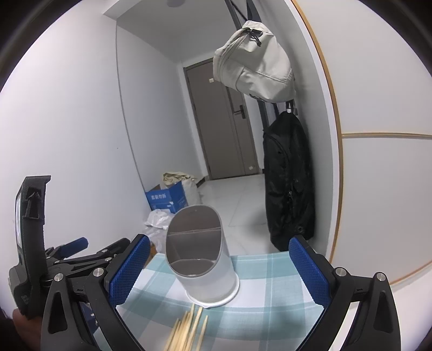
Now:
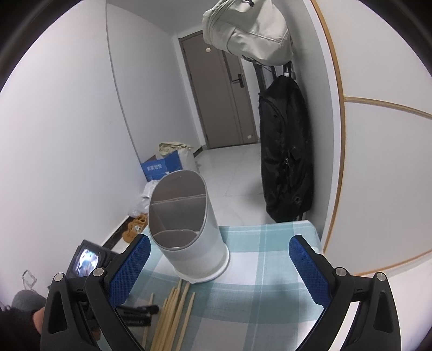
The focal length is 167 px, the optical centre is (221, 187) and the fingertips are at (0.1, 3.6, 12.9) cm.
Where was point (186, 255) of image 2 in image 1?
[200, 281]
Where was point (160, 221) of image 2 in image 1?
[176, 251]
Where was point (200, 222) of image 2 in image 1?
[216, 252]
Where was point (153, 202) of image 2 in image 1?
[170, 233]
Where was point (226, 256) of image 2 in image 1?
[237, 282]
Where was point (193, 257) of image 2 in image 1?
[207, 284]
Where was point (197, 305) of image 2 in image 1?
[210, 327]
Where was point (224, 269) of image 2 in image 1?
[235, 294]
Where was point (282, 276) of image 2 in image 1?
[289, 298]
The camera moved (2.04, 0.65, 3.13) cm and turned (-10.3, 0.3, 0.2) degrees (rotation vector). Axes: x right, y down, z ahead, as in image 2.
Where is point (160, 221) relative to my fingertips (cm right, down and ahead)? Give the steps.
In image 1: (176, 251)
Lens distortion: small
Corrected for the turn = (176, 251) rotated by (10.3, -0.3, -0.2) degrees = (177, 219)
Disparity in x = 177 - 160 = 17 px
Pixels from centre = 177 - 221 = -44 px
Depth = (focal length × move right - pixels from centre × move ahead) / disparity = (167 × 2.04 - (-44) × 3.13) / 17 = (340.68 - (-137.72)) / 17 = 478.4 / 17 = 28.1 cm
Right of the camera ≈ -10.9 cm
Down from the camera ≈ 6.1 cm
Offset = (right, down, depth) - fingertips = (-10.9, 6.1, 28.1) - (0.1, 3.6, 12.9) = (-11.0, 2.5, 15.2) cm
Is that point where the fingertips would close? no
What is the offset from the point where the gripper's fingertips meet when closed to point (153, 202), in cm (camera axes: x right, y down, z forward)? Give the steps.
In image 1: (170, 233)
Lens distortion: small
Corrected for the turn = (170, 233) rotated by (10.3, -0.3, -0.2) degrees = (171, 202)
Disparity in x = 171 - 153 = 18 px
Pixels from centre = 171 - 221 = -50 px
Depth = (focal length × move right - pixels from centre × move ahead) / disparity = (167 × 2.04 - (-50) × 3.13) / 18 = (340.68 - (-156.5)) / 18 = 497.18 / 18 = 27.6 cm
Right of the camera ≈ -11.9 cm
Down from the camera ≈ 2.7 cm
Offset = (right, down, depth) - fingertips = (-11.9, 2.7, 27.6) - (0.1, 3.6, 12.9) = (-12.0, -0.9, 14.7) cm
Is that point where the fingertips would close? no
